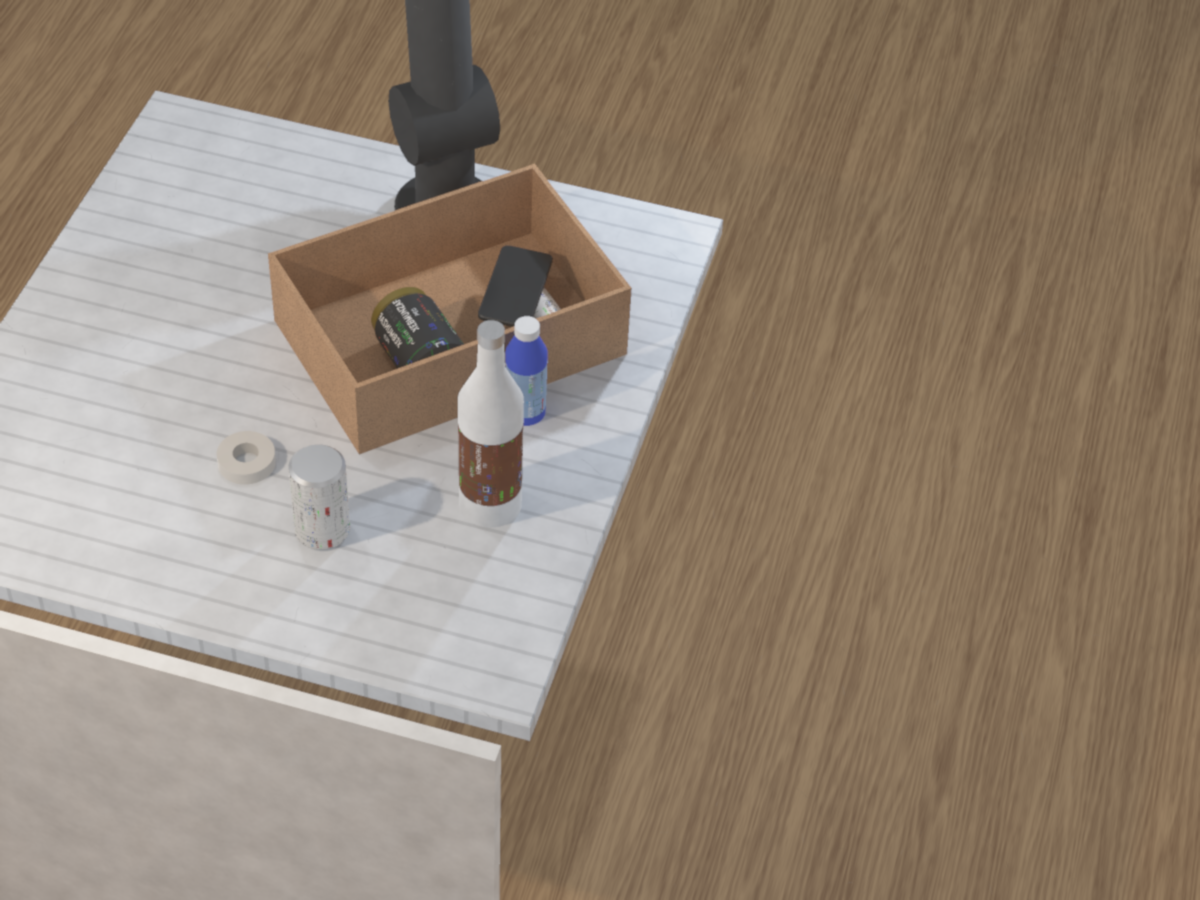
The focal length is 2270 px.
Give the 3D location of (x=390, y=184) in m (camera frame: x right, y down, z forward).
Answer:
(-0.289, -0.366, 3.124)

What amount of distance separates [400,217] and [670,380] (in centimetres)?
114.8

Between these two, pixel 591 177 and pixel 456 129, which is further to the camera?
pixel 591 177

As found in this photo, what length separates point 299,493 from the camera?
8.600ft

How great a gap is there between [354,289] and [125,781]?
74.3 cm

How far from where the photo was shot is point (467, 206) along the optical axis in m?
2.97

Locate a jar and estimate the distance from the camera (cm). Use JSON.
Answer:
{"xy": [412, 327], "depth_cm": 282.2}

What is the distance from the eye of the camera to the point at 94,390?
2849mm

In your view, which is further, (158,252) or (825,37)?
(825,37)

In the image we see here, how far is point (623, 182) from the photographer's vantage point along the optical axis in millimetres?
4324

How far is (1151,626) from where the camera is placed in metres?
3.67

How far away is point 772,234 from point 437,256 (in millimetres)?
1360

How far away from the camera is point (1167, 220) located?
431.3cm

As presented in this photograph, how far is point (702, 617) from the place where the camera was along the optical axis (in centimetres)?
364.4

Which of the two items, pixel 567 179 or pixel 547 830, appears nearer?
pixel 547 830

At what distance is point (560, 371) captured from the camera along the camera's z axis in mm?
2882

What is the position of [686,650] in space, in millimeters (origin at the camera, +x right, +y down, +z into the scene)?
(137, 318, 3599)

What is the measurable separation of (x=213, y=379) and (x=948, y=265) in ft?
5.82

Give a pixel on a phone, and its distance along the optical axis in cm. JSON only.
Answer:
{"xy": [515, 285], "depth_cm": 290.8}
